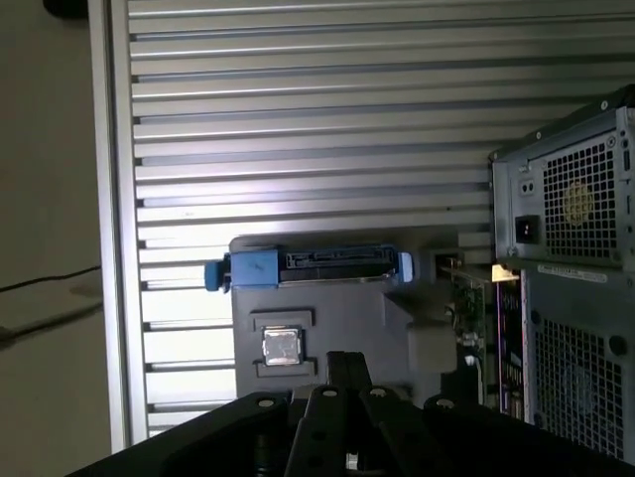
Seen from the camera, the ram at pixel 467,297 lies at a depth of 12.3 inches.
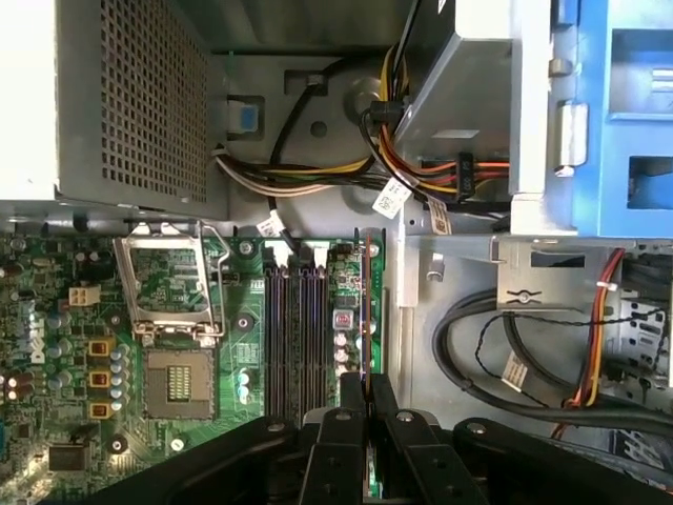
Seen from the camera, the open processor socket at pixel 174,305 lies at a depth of 9.5 inches.
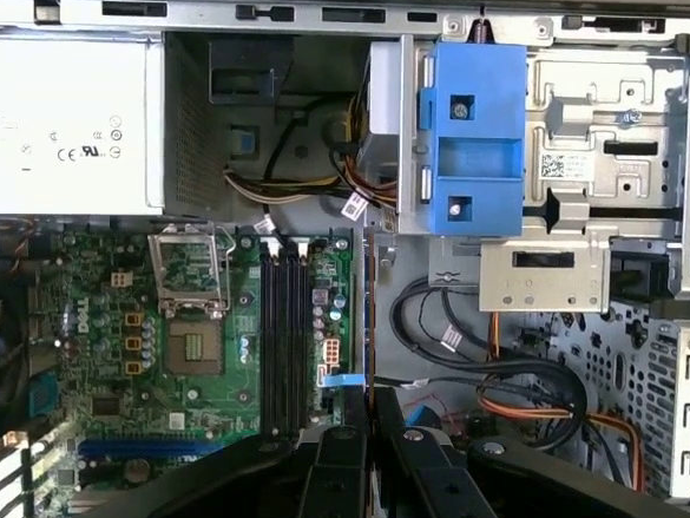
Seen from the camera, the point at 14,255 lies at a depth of 12.0 inches.
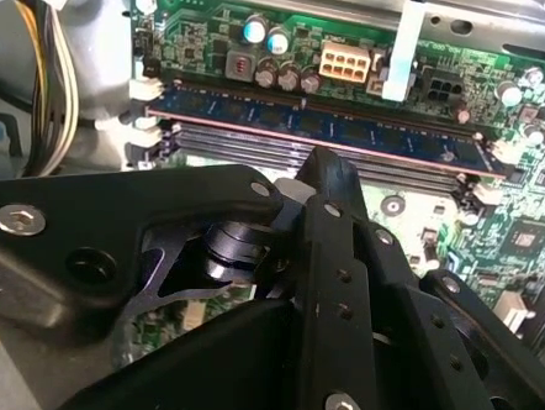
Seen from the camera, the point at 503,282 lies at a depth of 10.0 inches.
